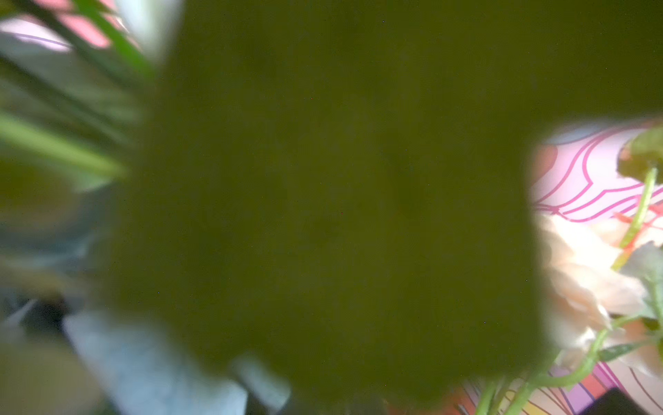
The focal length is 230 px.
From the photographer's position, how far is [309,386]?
6.3cm

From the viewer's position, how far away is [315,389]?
61mm
